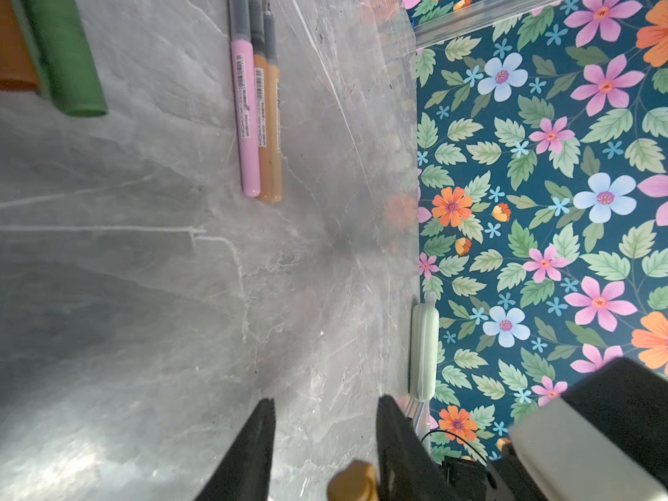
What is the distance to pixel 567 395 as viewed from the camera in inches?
3.60

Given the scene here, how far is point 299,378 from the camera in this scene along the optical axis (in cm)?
22.1

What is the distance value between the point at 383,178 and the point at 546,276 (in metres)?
0.447

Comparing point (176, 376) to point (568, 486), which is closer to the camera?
point (568, 486)

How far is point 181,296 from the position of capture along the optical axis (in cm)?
13.3

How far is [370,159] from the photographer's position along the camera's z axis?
367mm

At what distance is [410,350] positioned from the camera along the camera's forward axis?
22.10 inches

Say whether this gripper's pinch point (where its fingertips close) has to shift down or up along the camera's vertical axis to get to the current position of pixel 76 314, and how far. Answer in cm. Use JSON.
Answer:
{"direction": "up", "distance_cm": 3.1}

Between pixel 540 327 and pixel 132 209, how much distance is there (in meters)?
0.743

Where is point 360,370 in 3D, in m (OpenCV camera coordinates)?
(0.031, 0.133, 0.333)

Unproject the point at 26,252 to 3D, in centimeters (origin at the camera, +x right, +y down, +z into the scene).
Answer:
(-9.8, 0.1, 8.7)

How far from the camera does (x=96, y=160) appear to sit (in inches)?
4.10

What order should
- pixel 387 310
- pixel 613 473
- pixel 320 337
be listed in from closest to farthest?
pixel 613 473
pixel 320 337
pixel 387 310

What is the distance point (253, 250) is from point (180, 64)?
97 mm

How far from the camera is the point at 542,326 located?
0.608m

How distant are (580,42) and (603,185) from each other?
0.840 ft

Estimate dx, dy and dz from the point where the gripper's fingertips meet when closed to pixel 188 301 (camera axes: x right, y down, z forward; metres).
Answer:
(-0.069, -0.028, 0.043)

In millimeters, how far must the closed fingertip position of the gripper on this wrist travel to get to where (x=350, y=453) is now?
265

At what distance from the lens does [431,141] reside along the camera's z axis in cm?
67.9

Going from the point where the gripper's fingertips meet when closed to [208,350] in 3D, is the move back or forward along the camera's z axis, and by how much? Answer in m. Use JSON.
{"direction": "forward", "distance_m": 0.053}

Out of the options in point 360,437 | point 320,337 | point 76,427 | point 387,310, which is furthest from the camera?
point 387,310

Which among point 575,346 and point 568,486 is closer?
point 568,486

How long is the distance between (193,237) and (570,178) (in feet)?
2.296

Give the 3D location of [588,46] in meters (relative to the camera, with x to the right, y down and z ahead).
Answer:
(0.476, -0.357, 0.540)

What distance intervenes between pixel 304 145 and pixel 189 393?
18.0cm

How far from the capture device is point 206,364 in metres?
0.145

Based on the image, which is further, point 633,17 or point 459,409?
point 459,409
